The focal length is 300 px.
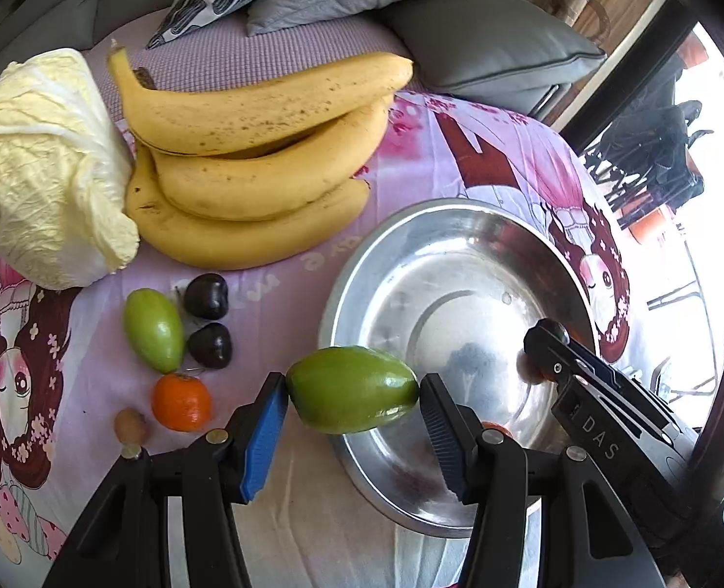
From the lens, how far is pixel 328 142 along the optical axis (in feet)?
0.543

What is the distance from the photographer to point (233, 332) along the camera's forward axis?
177 millimetres

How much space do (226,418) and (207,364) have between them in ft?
0.116

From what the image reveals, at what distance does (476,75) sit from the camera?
0.301m

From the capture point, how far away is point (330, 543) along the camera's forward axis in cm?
14.2

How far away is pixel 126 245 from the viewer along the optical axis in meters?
0.108

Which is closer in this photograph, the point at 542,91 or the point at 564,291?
the point at 564,291

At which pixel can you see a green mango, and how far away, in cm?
(352, 396), 10.2 cm

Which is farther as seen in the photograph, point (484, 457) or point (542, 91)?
point (542, 91)

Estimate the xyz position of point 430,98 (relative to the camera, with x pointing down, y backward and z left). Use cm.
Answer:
(-24.7, -31.1, -8.8)

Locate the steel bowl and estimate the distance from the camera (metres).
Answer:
(450,222), 0.210 metres

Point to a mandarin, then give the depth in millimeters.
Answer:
(181, 403), 131 millimeters

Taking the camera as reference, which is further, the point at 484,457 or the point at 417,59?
the point at 417,59

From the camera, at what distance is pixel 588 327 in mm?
206

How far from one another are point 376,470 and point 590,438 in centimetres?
11.9

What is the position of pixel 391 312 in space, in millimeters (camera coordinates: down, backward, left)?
(13, -201, -20)

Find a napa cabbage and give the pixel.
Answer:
[40,174]

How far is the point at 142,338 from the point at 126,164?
10.5 cm

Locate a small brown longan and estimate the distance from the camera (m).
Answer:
(130, 425), 0.125 m

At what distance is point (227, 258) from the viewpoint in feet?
0.573

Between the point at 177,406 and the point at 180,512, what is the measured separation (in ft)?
0.273

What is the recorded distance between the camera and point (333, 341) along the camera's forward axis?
0.156 meters
